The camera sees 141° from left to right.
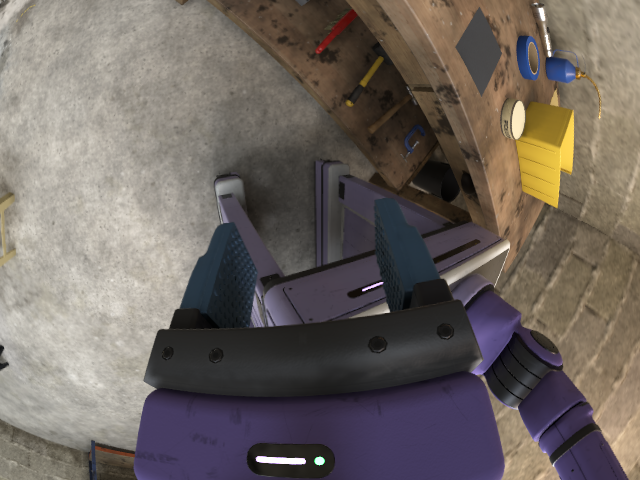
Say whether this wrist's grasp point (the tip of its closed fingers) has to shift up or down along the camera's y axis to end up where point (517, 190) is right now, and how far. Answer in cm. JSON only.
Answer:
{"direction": "up", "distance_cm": 13.9}

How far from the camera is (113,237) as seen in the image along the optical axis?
0.91 metres

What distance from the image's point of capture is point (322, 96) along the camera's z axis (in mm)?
854

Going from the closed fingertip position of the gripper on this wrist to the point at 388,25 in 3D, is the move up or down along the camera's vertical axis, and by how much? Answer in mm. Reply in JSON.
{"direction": "up", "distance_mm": 379}

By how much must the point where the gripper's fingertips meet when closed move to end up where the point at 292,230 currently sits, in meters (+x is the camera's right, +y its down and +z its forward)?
(-0.138, -0.049, 1.215)

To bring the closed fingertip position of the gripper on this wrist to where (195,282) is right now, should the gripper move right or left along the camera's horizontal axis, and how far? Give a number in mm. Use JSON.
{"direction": "left", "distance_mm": 44}

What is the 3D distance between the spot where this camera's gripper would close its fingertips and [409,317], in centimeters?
7.7

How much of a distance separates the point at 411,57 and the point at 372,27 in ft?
0.31

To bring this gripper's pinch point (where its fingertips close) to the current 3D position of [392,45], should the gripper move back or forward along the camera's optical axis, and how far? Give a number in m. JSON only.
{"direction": "forward", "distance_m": 0.253}

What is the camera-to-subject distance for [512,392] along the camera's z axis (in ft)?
0.97

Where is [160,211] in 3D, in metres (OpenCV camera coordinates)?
(-0.694, -0.124, 0.980)

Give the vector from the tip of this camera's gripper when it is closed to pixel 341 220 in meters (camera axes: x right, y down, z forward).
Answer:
(0.106, -0.091, 1.075)

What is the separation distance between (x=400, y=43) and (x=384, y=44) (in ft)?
0.14

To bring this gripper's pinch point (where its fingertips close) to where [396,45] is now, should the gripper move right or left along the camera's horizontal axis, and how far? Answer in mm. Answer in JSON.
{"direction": "right", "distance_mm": 149}

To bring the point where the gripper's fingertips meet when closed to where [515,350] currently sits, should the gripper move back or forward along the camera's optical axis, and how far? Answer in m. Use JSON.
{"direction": "forward", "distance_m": 0.191}

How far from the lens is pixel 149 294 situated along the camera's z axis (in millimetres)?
1103

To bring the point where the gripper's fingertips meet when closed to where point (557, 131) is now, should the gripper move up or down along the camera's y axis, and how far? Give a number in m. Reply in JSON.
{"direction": "up", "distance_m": 0.240}

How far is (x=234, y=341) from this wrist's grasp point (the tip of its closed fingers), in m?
0.07

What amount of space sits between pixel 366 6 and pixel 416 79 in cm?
18.1

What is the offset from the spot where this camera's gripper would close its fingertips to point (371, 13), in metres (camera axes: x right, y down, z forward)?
(0.097, -0.402, 0.200)
